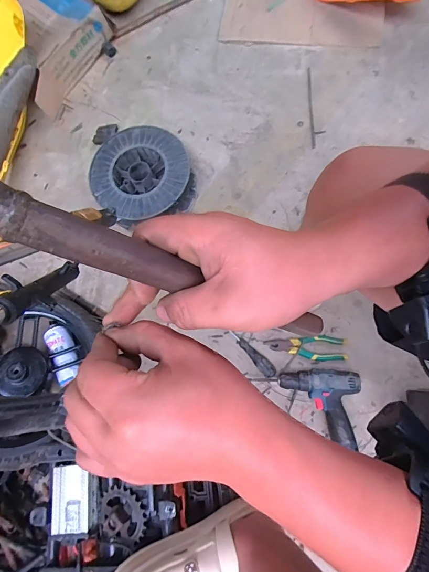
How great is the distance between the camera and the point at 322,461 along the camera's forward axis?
0.19 m

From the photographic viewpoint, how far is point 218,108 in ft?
3.44

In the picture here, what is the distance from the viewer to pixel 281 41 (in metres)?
1.13

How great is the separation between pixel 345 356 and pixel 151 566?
0.58 m

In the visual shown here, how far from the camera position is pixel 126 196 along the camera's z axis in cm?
87.5

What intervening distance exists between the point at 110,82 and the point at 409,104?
956 mm

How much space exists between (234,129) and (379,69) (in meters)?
0.52

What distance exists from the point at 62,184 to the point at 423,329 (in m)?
1.05

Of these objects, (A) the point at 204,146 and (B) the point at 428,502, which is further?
(A) the point at 204,146

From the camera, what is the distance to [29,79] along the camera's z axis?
1.02 m

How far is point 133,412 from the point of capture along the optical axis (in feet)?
0.54

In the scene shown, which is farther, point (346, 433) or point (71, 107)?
point (71, 107)

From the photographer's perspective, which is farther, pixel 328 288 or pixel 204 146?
pixel 204 146

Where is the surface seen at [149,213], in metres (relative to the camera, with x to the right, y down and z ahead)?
(-0.164, -0.183, 0.847)

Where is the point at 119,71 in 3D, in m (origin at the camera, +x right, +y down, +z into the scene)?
(-0.319, -0.720, 1.127)

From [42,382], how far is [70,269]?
1.079 feet

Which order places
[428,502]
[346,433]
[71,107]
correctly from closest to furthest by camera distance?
[428,502], [346,433], [71,107]

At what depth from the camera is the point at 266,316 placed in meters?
0.19

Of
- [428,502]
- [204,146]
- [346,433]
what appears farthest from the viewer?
[204,146]

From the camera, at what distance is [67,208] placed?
98.9cm

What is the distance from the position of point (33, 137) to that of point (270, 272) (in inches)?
46.73

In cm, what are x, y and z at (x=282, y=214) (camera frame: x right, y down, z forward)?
(19.0, -19.9, 93.3)

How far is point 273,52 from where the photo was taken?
1.11m
